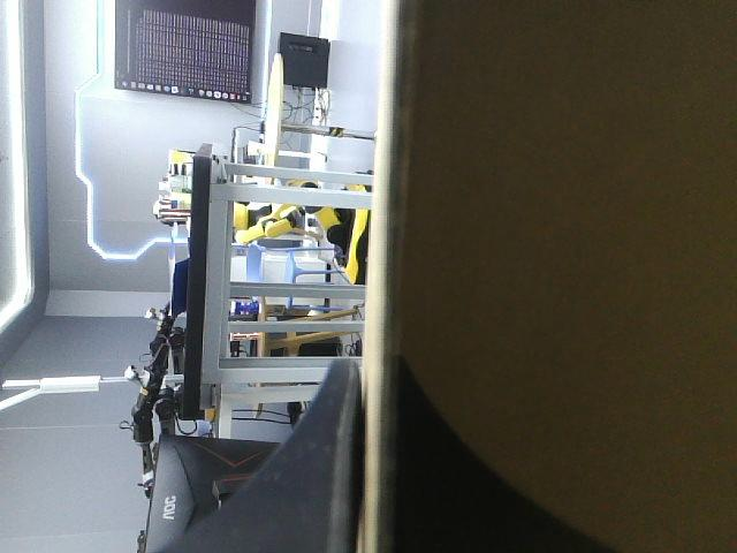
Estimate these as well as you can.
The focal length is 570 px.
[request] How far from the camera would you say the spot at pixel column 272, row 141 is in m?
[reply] 3.67
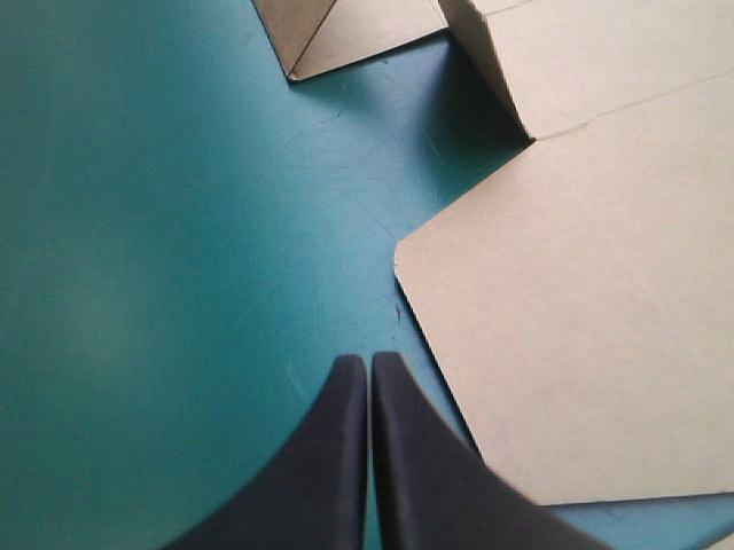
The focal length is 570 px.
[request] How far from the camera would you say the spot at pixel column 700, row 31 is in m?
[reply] 0.35
